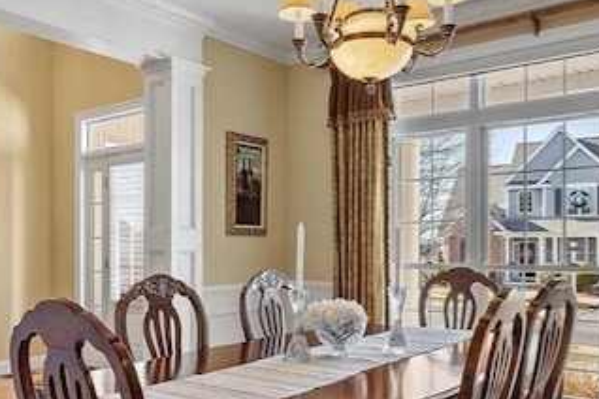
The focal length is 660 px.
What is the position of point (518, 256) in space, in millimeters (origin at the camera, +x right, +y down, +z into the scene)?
(1363, 361, 4162)

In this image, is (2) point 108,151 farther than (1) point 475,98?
Yes

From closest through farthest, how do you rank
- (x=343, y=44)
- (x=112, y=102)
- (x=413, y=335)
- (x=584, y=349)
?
(x=343, y=44), (x=413, y=335), (x=584, y=349), (x=112, y=102)

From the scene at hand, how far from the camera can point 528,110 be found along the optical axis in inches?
164

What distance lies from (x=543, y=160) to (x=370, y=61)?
209cm

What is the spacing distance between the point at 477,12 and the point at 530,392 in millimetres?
2708

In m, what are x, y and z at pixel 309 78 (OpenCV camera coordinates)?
(0.08, -0.93, 5.14)

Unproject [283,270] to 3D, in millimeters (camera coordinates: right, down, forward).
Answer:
(-128, 554, 5145)

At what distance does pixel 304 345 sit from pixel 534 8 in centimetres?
269

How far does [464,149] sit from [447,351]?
2047mm

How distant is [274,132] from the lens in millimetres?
5150

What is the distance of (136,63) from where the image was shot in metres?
4.36

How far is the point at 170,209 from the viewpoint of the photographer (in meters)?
4.30

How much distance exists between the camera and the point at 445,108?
4.55 meters

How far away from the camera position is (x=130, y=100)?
19.1ft

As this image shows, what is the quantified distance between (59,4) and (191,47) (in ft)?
3.40

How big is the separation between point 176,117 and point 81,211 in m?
2.28

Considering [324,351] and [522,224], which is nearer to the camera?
[324,351]

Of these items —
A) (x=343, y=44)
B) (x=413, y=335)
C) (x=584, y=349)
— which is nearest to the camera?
(x=343, y=44)

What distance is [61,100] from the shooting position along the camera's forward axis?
639 centimetres

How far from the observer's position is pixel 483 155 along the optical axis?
14.3 feet

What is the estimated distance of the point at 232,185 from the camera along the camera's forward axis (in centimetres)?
476

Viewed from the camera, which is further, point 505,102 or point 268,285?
point 505,102
